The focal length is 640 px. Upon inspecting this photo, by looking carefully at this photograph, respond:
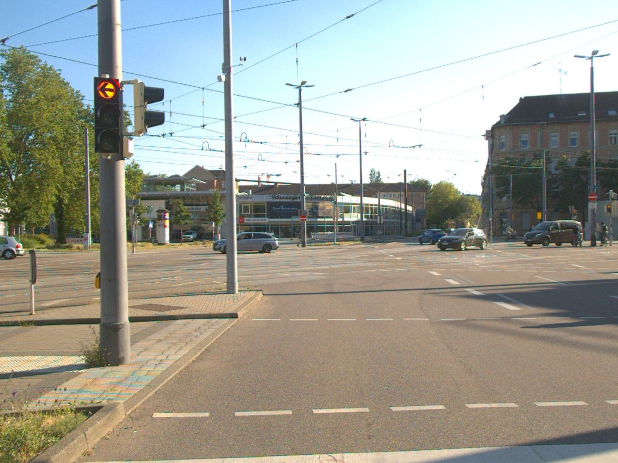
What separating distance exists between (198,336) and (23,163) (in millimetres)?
62396

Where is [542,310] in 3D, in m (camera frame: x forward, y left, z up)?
(13.00, -4.83, -1.55)

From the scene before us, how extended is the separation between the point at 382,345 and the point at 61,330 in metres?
5.23

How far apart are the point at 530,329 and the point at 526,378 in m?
3.83

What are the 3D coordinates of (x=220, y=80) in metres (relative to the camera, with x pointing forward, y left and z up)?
(14.74, 2.04, 3.31)

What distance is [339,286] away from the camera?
58.8ft

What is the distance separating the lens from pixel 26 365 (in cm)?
766

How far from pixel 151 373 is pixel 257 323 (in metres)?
4.18

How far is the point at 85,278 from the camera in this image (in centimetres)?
2265

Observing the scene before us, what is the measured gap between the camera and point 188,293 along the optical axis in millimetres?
16439

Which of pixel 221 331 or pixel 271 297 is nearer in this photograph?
pixel 221 331

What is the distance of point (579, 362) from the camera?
7.65 m

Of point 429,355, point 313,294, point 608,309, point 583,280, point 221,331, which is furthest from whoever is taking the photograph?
point 583,280

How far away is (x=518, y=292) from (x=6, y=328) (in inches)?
475

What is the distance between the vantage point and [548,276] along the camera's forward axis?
21.4 metres

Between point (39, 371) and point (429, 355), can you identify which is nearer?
point (39, 371)

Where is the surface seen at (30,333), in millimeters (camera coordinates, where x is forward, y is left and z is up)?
(10291, 4424, -1545)

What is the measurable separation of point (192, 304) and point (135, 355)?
454 cm

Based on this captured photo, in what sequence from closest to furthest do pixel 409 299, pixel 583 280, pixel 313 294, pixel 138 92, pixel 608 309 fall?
pixel 138 92 → pixel 608 309 → pixel 409 299 → pixel 313 294 → pixel 583 280

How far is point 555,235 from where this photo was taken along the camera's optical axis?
49757 mm

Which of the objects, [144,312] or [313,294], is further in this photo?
[313,294]

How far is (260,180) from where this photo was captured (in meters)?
57.5

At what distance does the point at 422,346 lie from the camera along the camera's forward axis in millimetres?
8715
